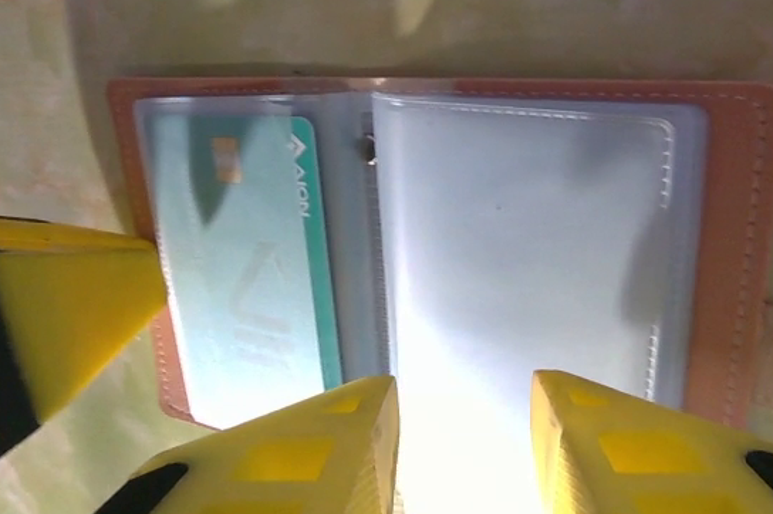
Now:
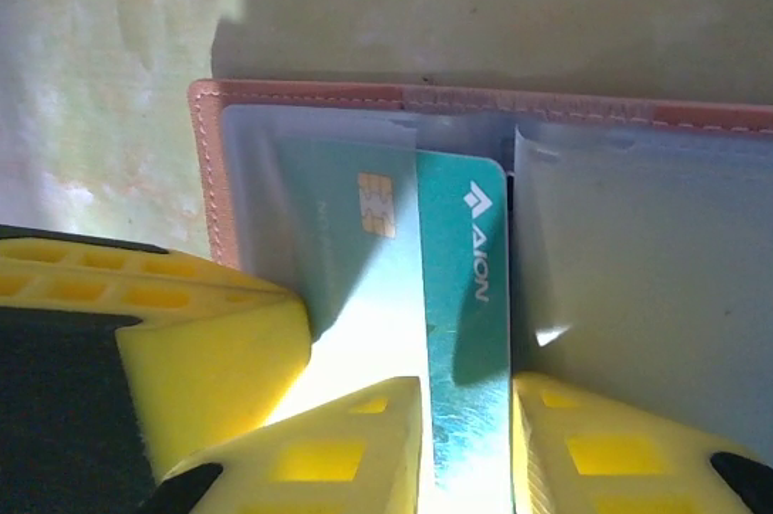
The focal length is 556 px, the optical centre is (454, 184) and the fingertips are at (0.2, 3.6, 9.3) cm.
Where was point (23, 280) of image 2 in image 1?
out of view
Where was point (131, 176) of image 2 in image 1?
[36, 175]
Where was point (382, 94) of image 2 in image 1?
[266, 85]
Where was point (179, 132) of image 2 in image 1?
[88, 129]
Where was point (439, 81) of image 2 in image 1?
[307, 73]
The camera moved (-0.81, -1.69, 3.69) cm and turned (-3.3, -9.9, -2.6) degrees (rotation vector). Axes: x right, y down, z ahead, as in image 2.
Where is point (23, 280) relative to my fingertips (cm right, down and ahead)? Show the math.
Same point in image 1: out of view, so can't triangulate
Estimated depth ≈ 9.2 cm
Right of the camera = (x - centre x) × depth / focal length = (23 - 454) × 9.2 / 556 = -7.1 cm
Down from the camera = (y - centre y) × depth / focal length = (280 - 184) × 9.2 / 556 = 1.6 cm
From the fingertips = (right, down, depth) - fingertips = (-7.1, 1.6, 9.2) - (0.2, 3.6, 9.3) = (-7.3, -2.0, -0.1) cm
Is that point where the fingertips would close? no
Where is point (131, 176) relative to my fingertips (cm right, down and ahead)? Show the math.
Same point in image 1: (36, 175)
Lens distortion: small
With the camera's turn undone = (36, 175) rotated by (3.3, 9.9, 2.6) degrees = (171, 130)
Parallax in y = 130 - 176 = -46 px
Pixels from centre = 130 - 184 = -54 px
Depth = (focal length × move down - pixels from centre × move ahead) / parallax = (556 × (-1.69) - (-54) × 3.69) / (-46) = (-939.64 - (-199.26)) / (-46) = -740.38 / (-46) = 16.1 cm
Right of the camera ≈ -9.5 cm
Down from the camera ≈ -0.2 cm
From the fingertips = (right, down, depth) - fingertips = (-9.5, -0.2, 16.1) - (0.2, 3.6, 9.3) = (-9.7, -3.8, 6.8) cm
Is that point where the fingertips would close? no
